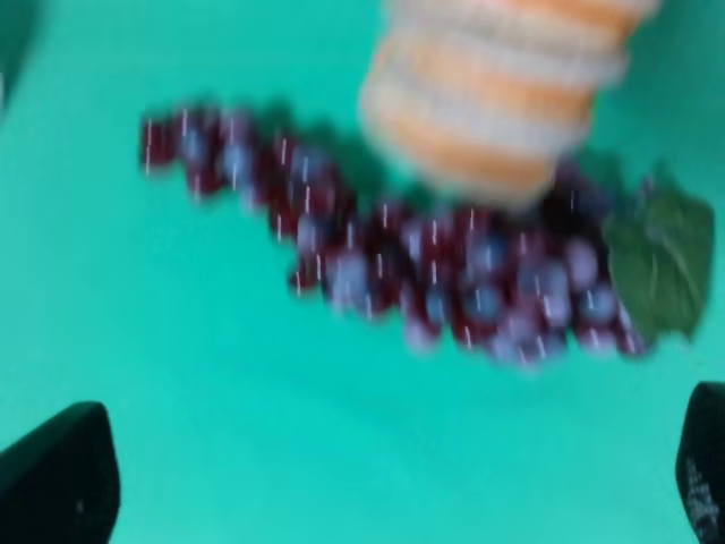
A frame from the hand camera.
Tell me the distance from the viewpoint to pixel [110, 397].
14.8 inches
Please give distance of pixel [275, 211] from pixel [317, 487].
5.6 inches
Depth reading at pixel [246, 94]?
13.8 inches
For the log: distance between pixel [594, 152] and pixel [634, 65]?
1.6 inches
